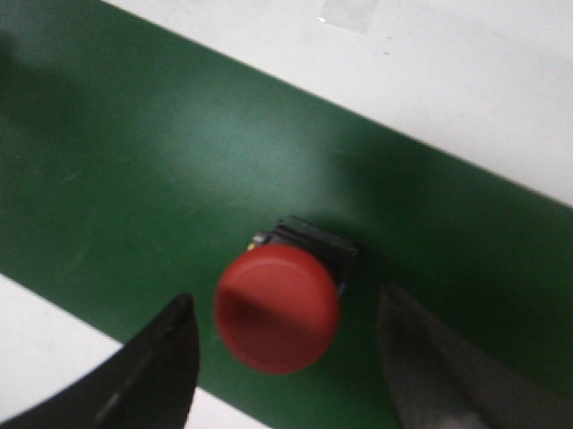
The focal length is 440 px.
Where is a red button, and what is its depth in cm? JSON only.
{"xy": [277, 298], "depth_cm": 12.2}
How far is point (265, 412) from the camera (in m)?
0.211
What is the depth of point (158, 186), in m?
0.217
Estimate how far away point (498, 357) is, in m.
0.189
